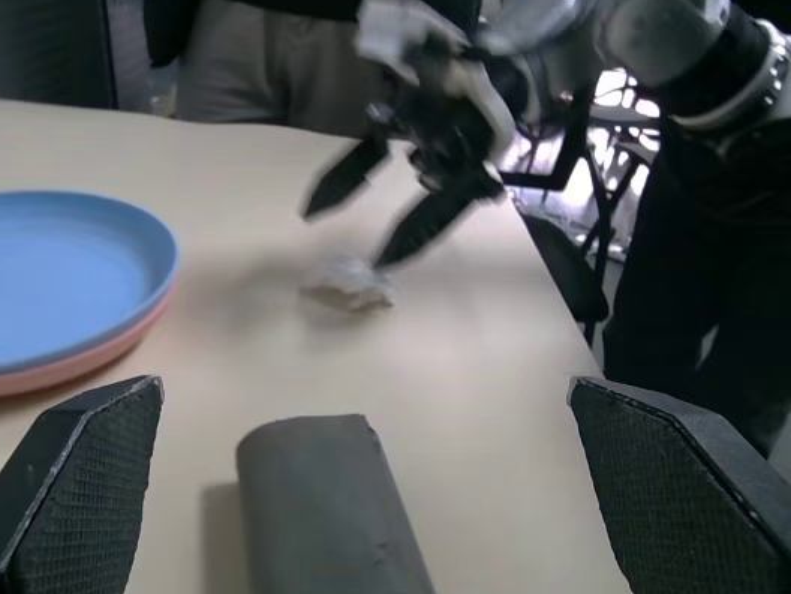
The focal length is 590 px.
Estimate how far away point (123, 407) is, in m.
0.085
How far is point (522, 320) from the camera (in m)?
0.384
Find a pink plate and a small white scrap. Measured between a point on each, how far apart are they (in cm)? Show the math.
Pink plate: pixel (36, 378), depth ≈ 26.6 cm
Small white scrap: pixel (346, 282), depth ≈ 37.2 cm
Difference in the image plane ≈ 15.7 cm
Depth difference = 37.2 − 26.6 = 10.6 cm
Straight-line distance = √(difference in the image plane² + depth difference²) = √(15.7² + 10.6²) = 18.9 cm
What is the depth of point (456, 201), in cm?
30.7
